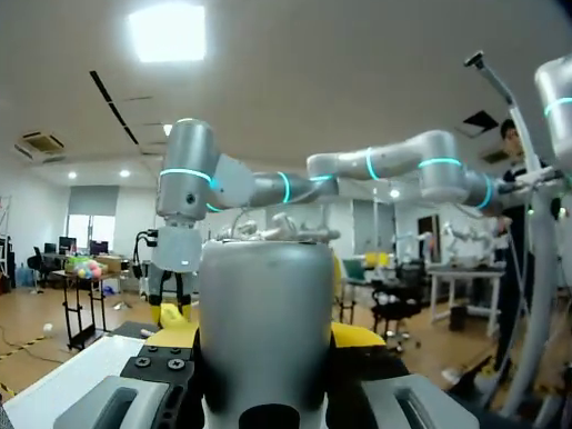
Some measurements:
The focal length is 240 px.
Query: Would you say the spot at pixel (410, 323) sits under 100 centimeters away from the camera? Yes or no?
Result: no
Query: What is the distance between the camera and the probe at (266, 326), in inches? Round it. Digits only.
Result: 3
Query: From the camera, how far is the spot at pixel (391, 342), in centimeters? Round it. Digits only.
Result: 209
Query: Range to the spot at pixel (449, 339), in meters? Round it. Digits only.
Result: 1.90
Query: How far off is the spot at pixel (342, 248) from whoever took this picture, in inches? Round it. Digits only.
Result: 199
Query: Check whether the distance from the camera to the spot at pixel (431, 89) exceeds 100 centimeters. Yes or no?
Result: yes
